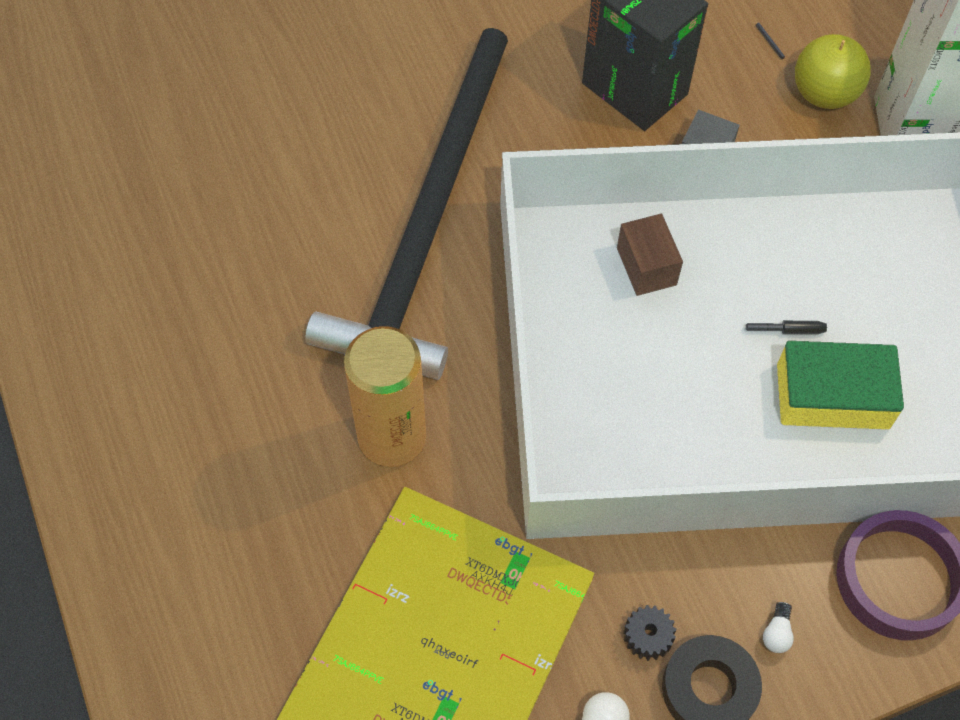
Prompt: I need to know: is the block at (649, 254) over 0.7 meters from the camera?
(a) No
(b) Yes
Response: (b)

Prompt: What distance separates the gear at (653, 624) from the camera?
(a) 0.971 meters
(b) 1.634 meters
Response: (a)

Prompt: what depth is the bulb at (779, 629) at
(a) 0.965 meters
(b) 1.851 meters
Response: (a)

